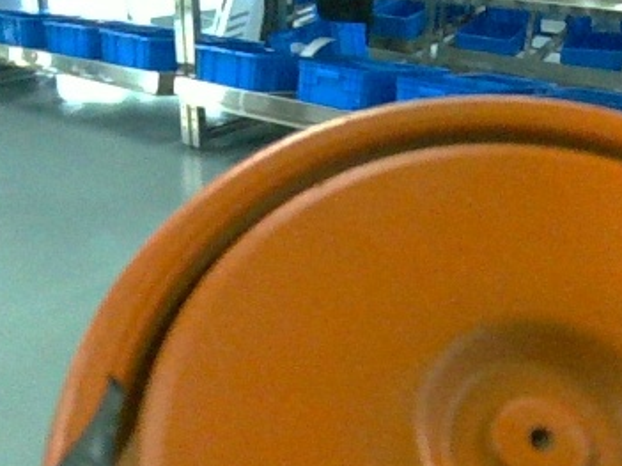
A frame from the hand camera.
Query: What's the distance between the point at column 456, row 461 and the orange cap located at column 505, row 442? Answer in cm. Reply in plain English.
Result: My estimate is 0.8 cm.
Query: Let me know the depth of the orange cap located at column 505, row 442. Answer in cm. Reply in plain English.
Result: 9.8 cm, roughly.
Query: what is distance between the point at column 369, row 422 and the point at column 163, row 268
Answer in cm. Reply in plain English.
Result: Roughly 4.0 cm.
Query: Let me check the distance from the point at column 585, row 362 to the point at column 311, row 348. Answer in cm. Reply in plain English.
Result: I get 4.1 cm.
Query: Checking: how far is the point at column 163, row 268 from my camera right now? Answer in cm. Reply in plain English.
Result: Roughly 11.1 cm from the viewpoint.
